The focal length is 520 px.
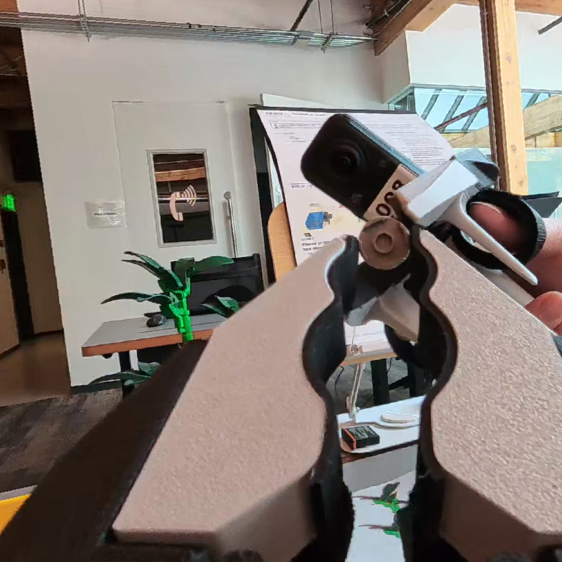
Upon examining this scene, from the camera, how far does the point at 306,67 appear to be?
4980 mm

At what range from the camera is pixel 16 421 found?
4.10m

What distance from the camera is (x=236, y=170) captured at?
491.6cm

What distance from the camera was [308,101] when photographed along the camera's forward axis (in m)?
4.97

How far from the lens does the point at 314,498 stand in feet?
0.23

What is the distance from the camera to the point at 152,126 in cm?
476.6

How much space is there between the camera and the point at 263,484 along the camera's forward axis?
0.07 m

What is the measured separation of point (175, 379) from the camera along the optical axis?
92 mm

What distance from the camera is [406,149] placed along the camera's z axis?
0.78 metres

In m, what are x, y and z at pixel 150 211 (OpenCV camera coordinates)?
(-1.053, -0.598, 4.788)

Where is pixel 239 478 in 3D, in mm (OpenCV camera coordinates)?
(-5, 27, 73)

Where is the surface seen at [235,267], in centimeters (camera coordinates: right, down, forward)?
(-20.5, -6.8, 279.7)
